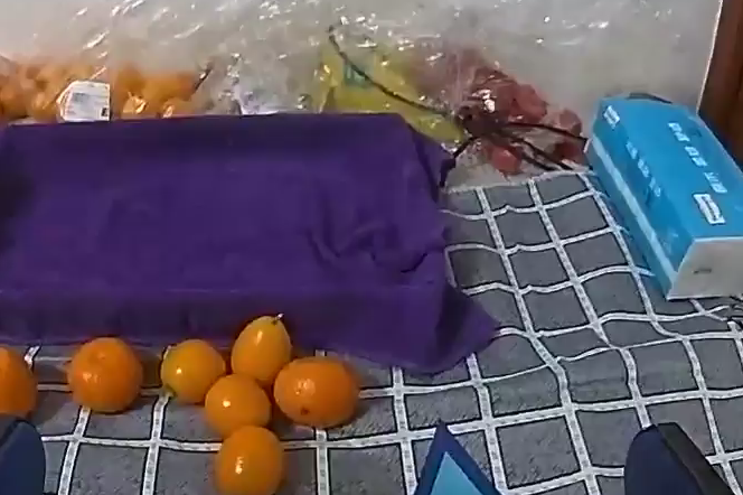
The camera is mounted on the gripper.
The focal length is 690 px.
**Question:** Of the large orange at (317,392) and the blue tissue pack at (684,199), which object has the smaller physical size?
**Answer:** the large orange

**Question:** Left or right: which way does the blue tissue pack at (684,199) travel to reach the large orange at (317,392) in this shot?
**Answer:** left

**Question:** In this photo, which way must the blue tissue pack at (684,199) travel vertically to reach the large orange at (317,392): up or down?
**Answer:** down

